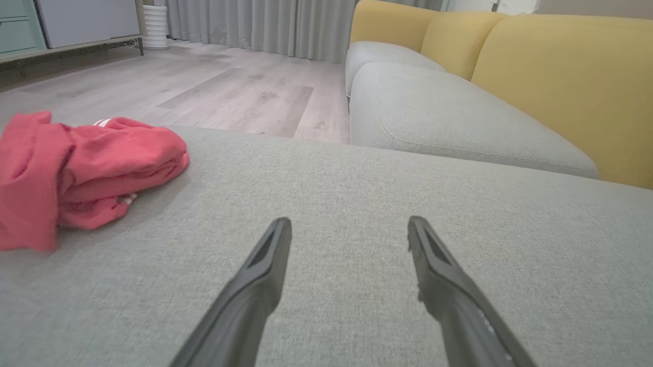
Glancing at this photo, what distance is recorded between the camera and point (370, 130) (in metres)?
0.77

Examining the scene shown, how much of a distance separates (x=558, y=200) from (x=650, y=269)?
12.0cm

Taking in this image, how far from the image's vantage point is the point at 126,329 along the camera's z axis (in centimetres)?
17.5

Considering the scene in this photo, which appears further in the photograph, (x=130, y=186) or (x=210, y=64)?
(x=210, y=64)

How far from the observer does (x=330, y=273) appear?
0.715 feet

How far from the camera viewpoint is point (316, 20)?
3.45 m

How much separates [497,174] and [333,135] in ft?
3.84

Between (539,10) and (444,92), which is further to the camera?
(539,10)

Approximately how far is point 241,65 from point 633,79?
2.73 m

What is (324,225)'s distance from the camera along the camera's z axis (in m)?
0.26

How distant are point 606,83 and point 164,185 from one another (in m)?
1.02

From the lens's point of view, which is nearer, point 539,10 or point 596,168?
point 596,168

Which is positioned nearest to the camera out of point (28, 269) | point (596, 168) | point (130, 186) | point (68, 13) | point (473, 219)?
point (28, 269)

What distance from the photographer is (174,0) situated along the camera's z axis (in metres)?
3.46

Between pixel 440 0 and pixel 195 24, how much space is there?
109.95 inches

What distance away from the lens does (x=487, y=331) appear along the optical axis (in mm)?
58

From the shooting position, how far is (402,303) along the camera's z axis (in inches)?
7.86

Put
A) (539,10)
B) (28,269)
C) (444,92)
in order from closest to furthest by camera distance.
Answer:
(28,269) → (444,92) → (539,10)

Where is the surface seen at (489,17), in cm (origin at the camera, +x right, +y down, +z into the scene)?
(86.8, -89.0, 153.3)

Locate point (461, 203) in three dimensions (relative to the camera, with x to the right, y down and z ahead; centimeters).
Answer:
(15.0, 2.2, 31.6)

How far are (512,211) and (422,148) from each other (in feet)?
1.07

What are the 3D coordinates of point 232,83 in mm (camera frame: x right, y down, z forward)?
(-666, -715, 2194)

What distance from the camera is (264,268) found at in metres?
0.08
